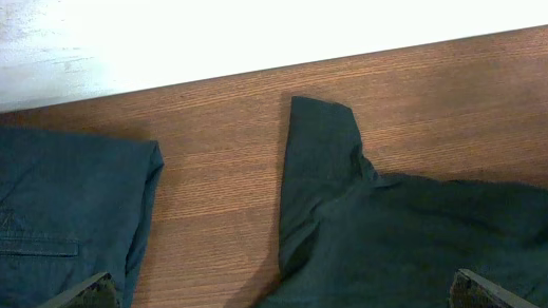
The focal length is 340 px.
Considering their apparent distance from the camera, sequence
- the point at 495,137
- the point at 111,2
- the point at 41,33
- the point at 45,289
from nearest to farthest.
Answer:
the point at 111,2 < the point at 41,33 < the point at 45,289 < the point at 495,137

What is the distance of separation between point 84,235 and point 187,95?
17.3cm

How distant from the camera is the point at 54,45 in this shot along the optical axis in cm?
29.3

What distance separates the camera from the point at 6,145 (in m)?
0.34

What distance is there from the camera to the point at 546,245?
12.33 inches

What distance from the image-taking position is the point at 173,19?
0.926 feet

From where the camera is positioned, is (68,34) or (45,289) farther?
(45,289)

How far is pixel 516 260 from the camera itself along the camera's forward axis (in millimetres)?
314

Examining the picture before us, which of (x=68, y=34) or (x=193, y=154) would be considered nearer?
(x=68, y=34)

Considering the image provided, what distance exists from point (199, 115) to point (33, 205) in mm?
176

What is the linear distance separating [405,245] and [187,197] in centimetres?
22.4

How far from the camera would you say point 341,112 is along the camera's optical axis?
36.5 cm

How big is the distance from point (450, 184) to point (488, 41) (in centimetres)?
17.0

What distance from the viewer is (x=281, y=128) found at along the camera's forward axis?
0.37 m

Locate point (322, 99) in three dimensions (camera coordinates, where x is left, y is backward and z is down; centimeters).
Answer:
(-5.3, -37.2, -5.8)

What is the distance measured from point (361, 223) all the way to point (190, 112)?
215 millimetres

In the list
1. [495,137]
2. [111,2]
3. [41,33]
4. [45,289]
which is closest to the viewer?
[111,2]

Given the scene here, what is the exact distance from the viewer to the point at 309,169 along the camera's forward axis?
350mm

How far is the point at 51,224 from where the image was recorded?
31.4 cm

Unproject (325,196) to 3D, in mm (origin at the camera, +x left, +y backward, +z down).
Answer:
(-52, -341, 43)

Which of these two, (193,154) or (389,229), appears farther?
(193,154)

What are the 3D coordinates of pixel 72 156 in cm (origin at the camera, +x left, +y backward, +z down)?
(19.1, -33.1, 0.3)

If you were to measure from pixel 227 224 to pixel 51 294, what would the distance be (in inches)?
6.64
